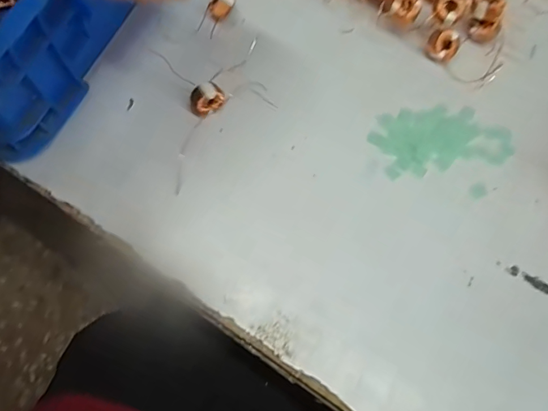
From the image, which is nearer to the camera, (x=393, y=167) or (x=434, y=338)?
(x=434, y=338)

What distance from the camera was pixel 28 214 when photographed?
1.03m

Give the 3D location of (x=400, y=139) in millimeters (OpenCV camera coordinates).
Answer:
(101, -53, 352)

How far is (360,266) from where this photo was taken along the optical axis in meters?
0.32

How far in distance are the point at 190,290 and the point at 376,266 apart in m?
0.14

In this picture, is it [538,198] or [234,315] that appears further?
[538,198]

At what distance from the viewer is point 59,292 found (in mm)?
1016

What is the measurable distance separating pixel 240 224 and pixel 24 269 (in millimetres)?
887

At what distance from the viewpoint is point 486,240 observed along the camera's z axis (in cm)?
32.9

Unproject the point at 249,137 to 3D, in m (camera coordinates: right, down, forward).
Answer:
(-0.019, -0.054, 0.352)

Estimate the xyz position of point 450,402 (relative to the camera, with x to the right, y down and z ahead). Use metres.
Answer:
(0.117, 0.131, 0.293)

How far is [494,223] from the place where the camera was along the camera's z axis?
13.13 inches

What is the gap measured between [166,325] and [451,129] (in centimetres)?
33.7

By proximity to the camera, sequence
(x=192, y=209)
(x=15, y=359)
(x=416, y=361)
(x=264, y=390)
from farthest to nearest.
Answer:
(x=15, y=359) → (x=264, y=390) → (x=192, y=209) → (x=416, y=361)

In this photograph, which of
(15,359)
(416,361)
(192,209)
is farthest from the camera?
(15,359)

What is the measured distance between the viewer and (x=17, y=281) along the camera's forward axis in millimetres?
1011

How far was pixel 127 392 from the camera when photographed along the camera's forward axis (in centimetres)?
45.9

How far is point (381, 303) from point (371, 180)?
93 millimetres

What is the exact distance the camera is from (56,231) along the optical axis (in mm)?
1032

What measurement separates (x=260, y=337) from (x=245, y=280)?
0.04m

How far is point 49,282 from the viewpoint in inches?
40.01

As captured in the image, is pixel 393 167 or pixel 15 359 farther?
pixel 15 359

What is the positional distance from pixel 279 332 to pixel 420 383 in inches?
3.95
